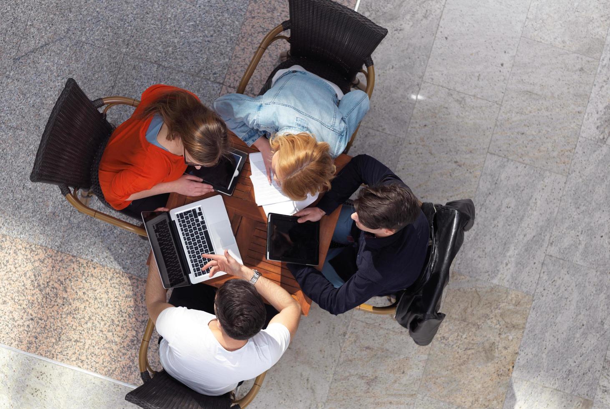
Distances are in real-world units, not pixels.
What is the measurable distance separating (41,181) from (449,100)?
231cm

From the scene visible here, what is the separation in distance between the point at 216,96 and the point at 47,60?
109cm

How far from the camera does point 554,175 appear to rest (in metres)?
2.75

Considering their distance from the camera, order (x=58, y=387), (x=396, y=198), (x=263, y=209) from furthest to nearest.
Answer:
(x=58, y=387) > (x=263, y=209) > (x=396, y=198)

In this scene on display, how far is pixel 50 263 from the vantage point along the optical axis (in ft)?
8.69

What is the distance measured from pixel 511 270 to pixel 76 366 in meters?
2.76

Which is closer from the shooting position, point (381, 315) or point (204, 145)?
point (204, 145)

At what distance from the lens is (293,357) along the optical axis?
8.75ft

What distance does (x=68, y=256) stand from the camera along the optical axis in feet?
8.70

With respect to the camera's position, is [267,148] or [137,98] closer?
[267,148]

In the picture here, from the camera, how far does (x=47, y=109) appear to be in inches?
106

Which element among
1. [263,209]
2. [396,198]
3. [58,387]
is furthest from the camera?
[58,387]

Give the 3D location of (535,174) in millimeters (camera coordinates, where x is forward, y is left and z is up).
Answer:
(2740, -1469, 192)

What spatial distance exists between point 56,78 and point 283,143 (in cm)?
187

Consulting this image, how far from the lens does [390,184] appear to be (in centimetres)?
176

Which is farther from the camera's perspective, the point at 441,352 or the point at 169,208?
the point at 441,352

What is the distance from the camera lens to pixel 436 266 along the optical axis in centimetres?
181

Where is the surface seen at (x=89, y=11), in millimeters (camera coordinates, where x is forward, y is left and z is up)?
(2746, 1376, 1231)

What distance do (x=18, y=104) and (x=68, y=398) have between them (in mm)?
1843

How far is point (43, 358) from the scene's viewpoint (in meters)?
2.63

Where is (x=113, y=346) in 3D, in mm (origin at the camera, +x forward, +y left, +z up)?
(2627, 1167, -865)

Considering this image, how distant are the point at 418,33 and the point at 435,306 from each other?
5.98ft

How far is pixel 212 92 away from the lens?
8.96ft
